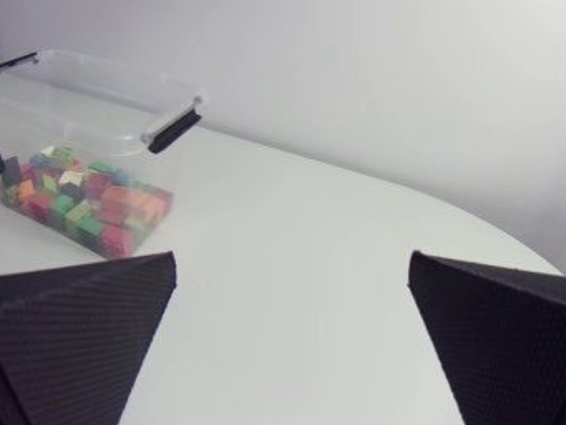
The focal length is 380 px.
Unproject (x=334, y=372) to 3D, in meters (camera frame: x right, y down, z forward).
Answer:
(0.051, 0.165, 0.361)

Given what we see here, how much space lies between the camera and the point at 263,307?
0.414m

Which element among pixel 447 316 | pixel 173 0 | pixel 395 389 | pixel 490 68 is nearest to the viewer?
pixel 447 316

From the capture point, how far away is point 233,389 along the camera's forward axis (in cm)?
32.4

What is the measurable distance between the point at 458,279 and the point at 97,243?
0.409 m

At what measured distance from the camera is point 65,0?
66.3 cm

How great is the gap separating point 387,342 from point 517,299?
371 millimetres

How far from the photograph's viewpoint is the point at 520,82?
571 mm

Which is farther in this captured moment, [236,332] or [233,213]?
[233,213]

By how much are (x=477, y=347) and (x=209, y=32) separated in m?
0.708

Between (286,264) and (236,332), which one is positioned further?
(286,264)

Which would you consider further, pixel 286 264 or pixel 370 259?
pixel 370 259

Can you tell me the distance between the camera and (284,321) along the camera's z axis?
0.403 meters

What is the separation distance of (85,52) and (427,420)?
0.918 meters

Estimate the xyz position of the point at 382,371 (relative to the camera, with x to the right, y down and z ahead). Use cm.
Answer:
(10.4, 17.2, 37.0)

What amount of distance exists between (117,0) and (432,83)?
0.659 metres

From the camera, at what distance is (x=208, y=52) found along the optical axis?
26.50 inches

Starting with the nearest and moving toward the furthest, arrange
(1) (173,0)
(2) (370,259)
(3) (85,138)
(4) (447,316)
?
(4) (447,316) → (3) (85,138) → (2) (370,259) → (1) (173,0)

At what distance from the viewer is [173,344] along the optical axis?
34.8 centimetres

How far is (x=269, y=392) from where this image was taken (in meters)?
0.329

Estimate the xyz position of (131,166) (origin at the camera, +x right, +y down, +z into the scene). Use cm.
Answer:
(-14.3, -4.0, 33.5)

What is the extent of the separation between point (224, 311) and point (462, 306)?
13.47 inches

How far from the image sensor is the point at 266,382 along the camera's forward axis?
338mm
